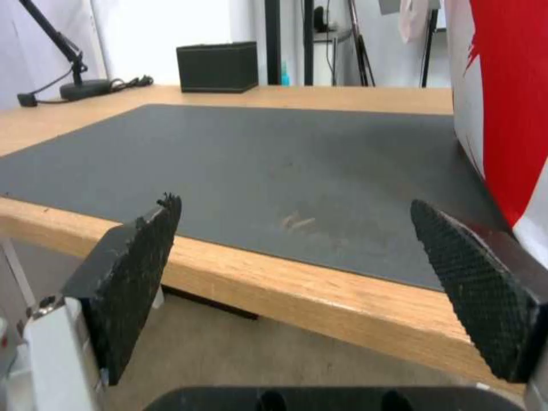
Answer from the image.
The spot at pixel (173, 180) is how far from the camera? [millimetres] 348 millimetres
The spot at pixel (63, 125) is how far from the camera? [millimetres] 597 millimetres
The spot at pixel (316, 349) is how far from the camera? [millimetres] 1101 millimetres
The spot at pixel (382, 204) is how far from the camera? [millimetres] 283 millimetres
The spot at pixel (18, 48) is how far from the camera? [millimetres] 1089 millimetres
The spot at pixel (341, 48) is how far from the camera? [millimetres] 2027 millimetres
